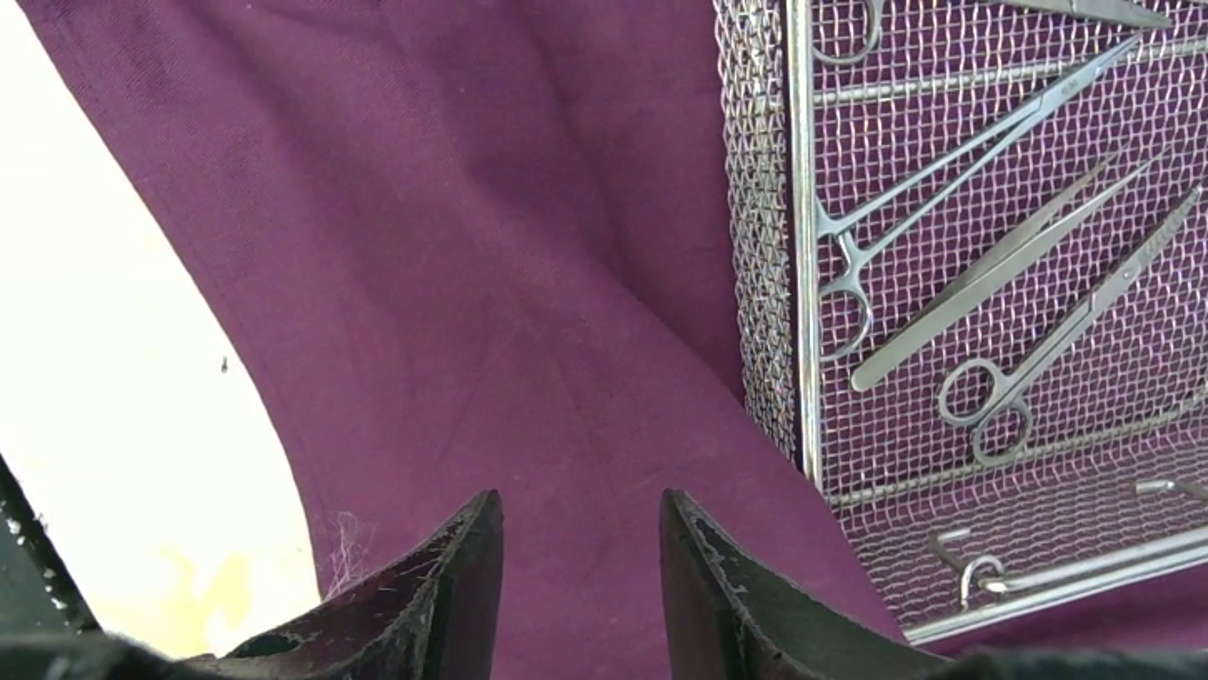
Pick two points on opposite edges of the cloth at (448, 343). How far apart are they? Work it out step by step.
True span: about 16.7 cm
Edge pixels: (282, 437), (724, 188)
Apparent span = sqrt((724 - 282)^2 + (437 - 188)^2) = 507 px
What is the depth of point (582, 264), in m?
0.193
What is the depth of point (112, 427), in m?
0.223
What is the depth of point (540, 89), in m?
0.217
